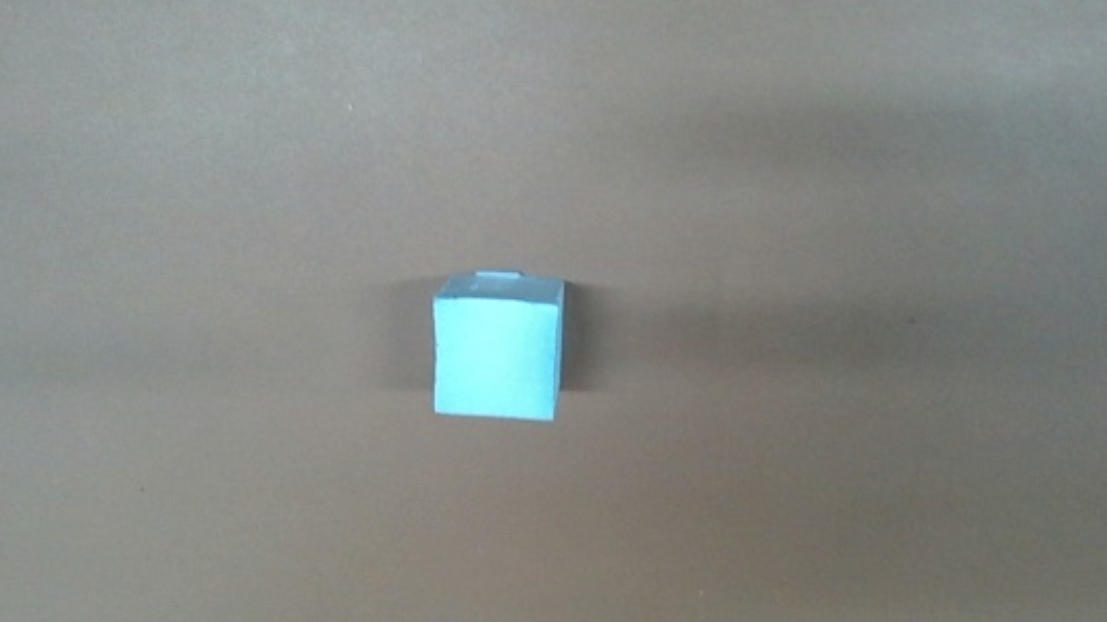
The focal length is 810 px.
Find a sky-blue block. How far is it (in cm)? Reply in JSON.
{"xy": [498, 317], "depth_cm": 38.5}
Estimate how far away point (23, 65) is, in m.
0.413
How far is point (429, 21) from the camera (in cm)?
39.6
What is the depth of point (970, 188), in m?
0.408
